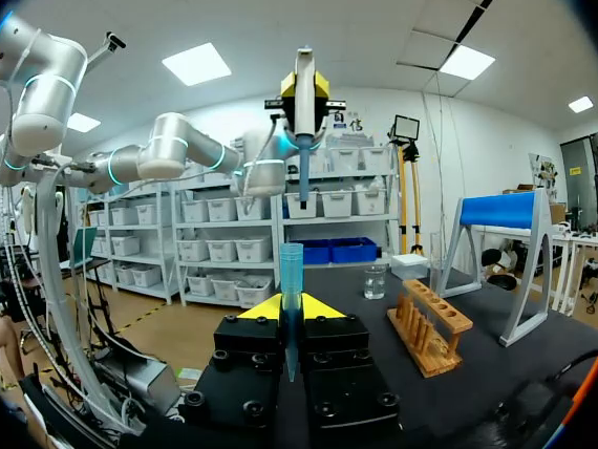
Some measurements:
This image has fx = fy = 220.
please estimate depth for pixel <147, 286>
233.7 cm.

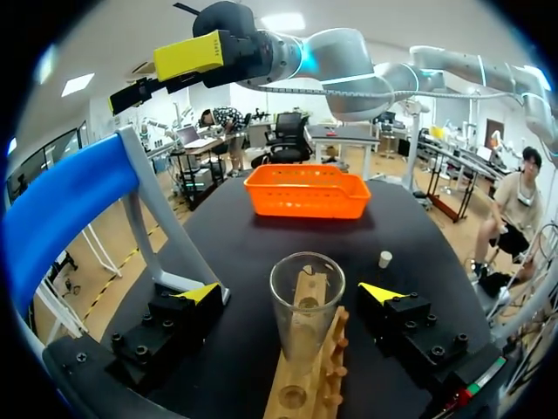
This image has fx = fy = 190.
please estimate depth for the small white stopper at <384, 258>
28.4 cm.

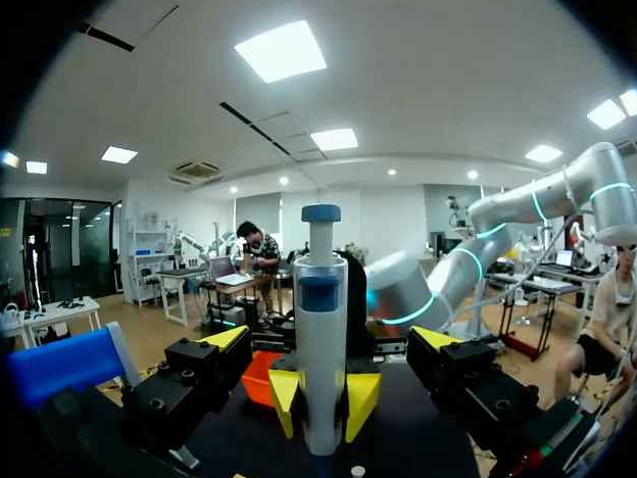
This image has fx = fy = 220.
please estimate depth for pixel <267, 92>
178.1 cm.

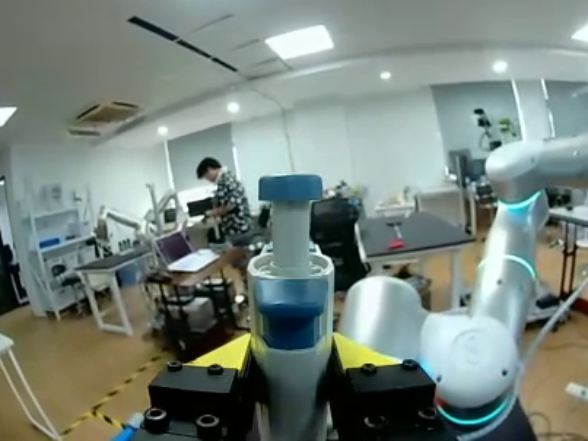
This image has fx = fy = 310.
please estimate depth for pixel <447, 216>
474.7 cm.

